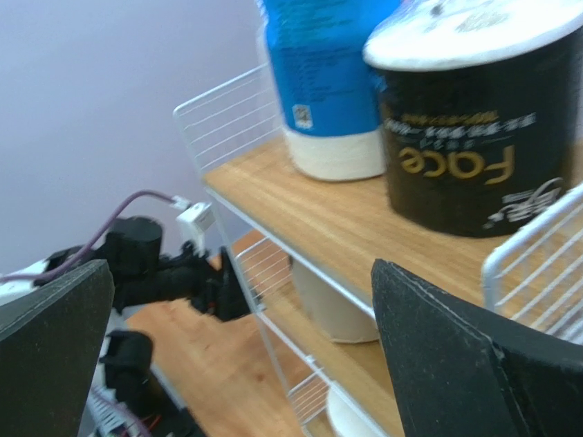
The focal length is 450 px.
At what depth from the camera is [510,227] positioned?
244 mm

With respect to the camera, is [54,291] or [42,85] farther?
[42,85]

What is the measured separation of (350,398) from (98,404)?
0.561m

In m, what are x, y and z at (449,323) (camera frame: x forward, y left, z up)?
(0.095, -0.032, -0.022)

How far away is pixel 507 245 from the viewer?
14.4cm

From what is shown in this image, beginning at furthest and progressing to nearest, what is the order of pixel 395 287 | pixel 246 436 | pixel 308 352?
pixel 246 436, pixel 308 352, pixel 395 287

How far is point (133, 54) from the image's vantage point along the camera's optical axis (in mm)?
805

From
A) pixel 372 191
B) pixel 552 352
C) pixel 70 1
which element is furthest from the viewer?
pixel 70 1

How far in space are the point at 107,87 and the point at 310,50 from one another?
64.2 cm

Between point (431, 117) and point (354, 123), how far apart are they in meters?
0.091

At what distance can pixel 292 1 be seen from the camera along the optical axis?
26.8 cm

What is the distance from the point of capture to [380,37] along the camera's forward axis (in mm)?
232

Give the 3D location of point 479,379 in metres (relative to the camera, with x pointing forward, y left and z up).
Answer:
(0.084, -0.034, -0.029)

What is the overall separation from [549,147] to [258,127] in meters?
0.255

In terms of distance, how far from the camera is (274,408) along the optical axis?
26.25 inches

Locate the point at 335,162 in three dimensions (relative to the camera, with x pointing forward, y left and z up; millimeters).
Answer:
(322, -30, 40)

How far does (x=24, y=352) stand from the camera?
0.277ft

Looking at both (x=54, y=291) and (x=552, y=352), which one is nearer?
(x=552, y=352)

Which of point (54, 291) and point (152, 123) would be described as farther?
point (152, 123)

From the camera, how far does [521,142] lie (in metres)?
0.218

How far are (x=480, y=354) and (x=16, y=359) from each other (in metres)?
0.087

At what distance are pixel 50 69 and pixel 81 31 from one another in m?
0.087

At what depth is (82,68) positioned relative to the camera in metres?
0.759
